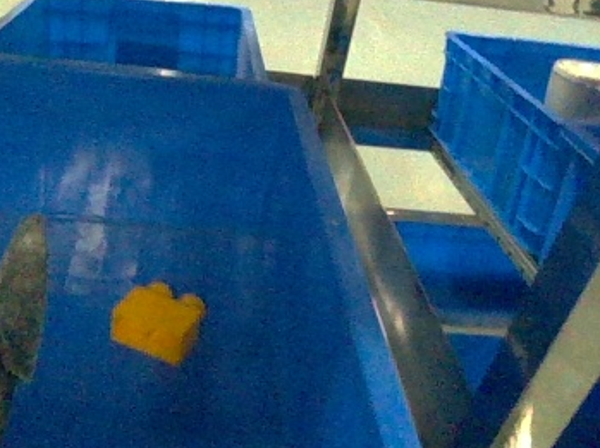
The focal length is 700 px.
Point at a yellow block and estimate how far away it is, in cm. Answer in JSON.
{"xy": [159, 323], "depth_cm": 55.6}
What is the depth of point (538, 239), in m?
0.78
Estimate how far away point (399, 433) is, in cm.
31.2
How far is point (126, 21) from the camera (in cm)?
109.7
